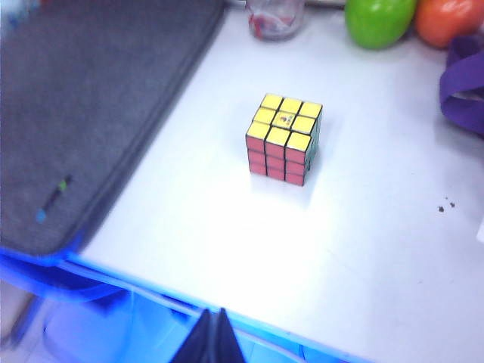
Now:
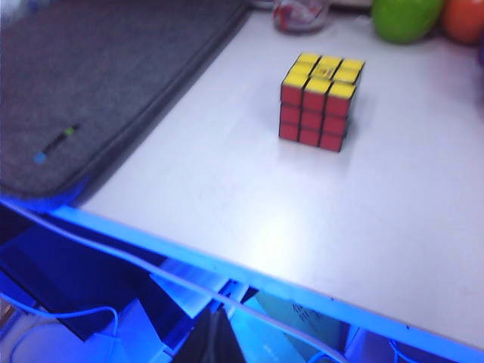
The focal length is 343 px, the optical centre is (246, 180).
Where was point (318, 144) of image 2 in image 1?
[284, 179]
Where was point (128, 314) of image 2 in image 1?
hidden
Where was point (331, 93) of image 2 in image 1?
[289, 145]
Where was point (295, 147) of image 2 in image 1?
[264, 181]
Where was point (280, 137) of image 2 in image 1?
[251, 171]
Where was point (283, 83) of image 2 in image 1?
[248, 133]
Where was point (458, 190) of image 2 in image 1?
[404, 223]
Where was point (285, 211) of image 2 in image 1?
[253, 250]
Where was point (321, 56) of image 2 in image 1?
[283, 98]
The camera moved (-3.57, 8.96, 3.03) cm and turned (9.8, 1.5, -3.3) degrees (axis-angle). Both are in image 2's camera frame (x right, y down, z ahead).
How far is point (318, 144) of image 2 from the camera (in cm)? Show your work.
Same point in image 1: (284, 179)
Lens distortion: small
Without the rotation = (284, 179) rotated by (-9.8, -1.5, 3.3) degrees = (274, 240)
Shift in y = 240 - 144 = 96 px
Pixels from centre = 240 - 180 = 60 px
Depth = (focal length * move down - pixels from centre * move ahead) / shift = (343 * 8.96 - 60 * 3.03) / 96 = (3073.28 - 181.8) / 96 = 2891.48 / 96 = 30.1 cm
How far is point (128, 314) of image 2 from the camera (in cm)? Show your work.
Same point in image 1: hidden, so can't triangulate
Depth ≈ 86.3 cm
